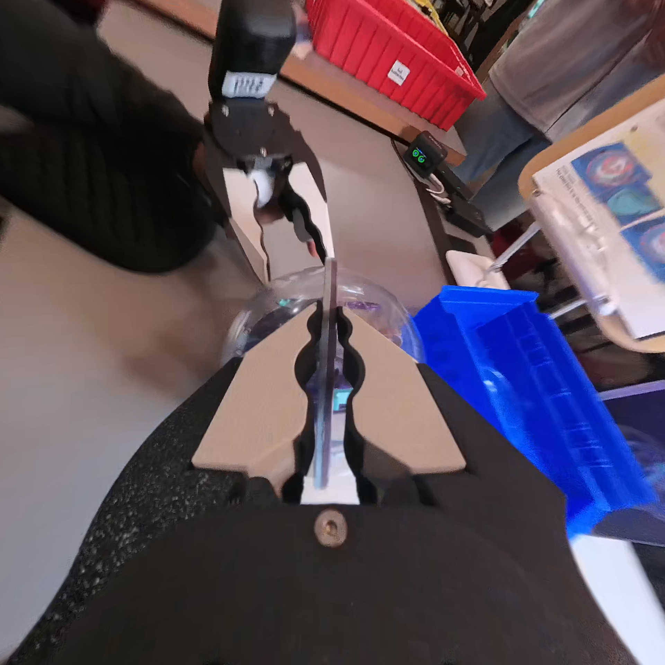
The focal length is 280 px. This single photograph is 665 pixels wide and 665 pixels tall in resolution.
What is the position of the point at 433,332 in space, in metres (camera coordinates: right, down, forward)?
(0.120, 0.000, 0.333)

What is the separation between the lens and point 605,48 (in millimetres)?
605

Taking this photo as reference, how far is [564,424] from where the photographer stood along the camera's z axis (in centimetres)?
38.8

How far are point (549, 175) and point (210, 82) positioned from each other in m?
0.48

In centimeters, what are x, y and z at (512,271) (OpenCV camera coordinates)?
(137.5, -46.8, 213.7)

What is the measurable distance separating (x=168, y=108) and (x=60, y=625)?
14.97 inches

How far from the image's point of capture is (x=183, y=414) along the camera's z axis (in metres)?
0.07

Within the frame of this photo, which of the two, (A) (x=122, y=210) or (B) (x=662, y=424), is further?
(B) (x=662, y=424)

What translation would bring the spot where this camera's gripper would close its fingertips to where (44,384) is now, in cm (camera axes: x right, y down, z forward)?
(-21.2, 5.3, 5.3)

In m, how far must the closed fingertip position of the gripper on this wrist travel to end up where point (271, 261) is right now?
0.22

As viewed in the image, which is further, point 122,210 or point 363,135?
point 363,135

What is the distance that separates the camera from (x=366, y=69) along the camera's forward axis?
595 millimetres

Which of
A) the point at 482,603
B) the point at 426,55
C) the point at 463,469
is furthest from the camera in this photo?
the point at 426,55

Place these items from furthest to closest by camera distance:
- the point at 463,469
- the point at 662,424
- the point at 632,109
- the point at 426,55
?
the point at 426,55, the point at 632,109, the point at 662,424, the point at 463,469

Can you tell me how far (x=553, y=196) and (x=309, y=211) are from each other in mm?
403

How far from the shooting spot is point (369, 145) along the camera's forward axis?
599 mm

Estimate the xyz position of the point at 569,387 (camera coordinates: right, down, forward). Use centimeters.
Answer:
(32.6, 7.5, 38.3)

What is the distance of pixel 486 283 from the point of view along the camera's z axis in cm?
56.1

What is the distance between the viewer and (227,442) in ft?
0.22

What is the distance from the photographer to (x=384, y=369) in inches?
3.59

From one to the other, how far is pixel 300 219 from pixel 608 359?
3104 mm

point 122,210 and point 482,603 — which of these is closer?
point 482,603

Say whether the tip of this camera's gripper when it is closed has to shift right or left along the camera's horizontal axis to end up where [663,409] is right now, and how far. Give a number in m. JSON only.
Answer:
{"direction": "right", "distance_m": 0.388}

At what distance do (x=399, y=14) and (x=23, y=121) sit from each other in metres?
0.87

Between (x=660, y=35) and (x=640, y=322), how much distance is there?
1.837 ft

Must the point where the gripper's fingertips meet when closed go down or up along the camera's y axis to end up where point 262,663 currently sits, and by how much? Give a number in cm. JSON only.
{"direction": "down", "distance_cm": 5.8}

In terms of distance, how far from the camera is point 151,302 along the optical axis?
0.26m
